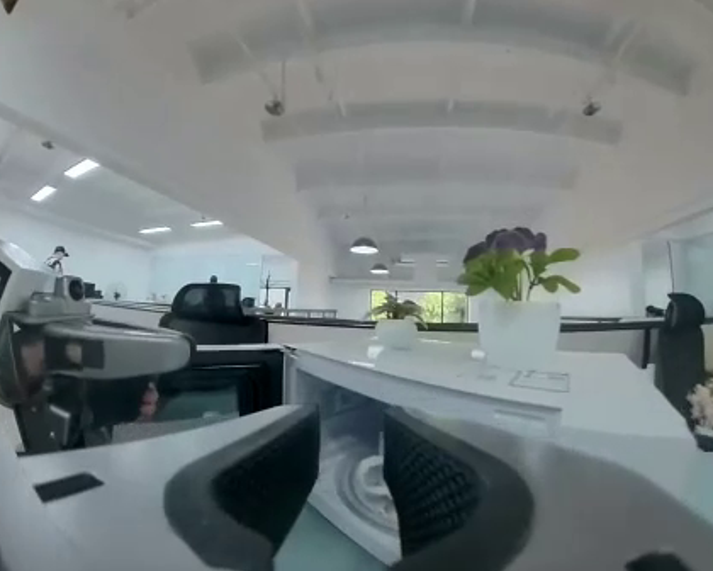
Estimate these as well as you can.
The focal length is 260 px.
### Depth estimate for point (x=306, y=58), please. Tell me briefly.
I'd say 7.1 ft.

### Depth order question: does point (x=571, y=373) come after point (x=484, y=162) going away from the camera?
No.

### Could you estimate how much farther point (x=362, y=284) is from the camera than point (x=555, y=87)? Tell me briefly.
Close to 13.4 ft.

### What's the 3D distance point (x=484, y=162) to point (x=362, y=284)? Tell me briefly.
Around 12.3 ft, point to point.

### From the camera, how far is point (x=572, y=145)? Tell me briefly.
About 9.5 ft from the camera.

